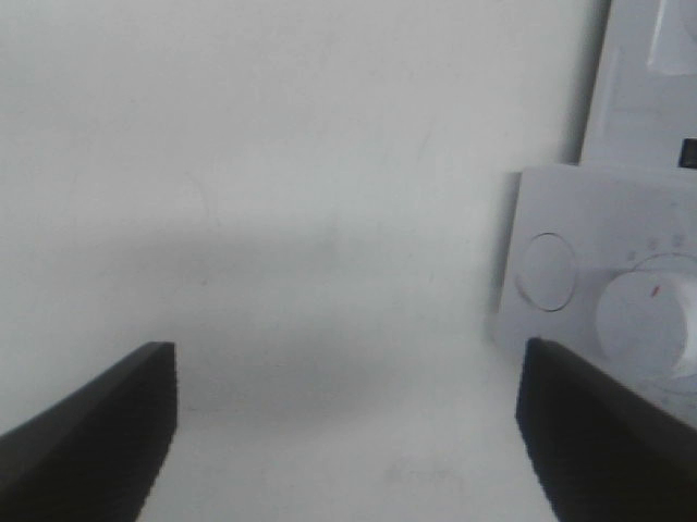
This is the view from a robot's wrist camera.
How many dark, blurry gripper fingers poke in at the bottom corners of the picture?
Two
Range to the point at (266, 239)?
24.4 cm
What is the depth value of the point at (448, 124)?
26.4 cm
Compare the depth of the point at (652, 320) and the round button at (546, 271). Which is farther?
the round button
Is the point at (68, 224) further away from the camera than the point at (394, 231)?
nope
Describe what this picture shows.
A close view of a plain pale grey surface, with light grey panels bearing a round knob and a flat circular button at the right, and two dark, blurry gripper fingers at the bottom corners.
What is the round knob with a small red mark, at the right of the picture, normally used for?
Turning to adjust a setting
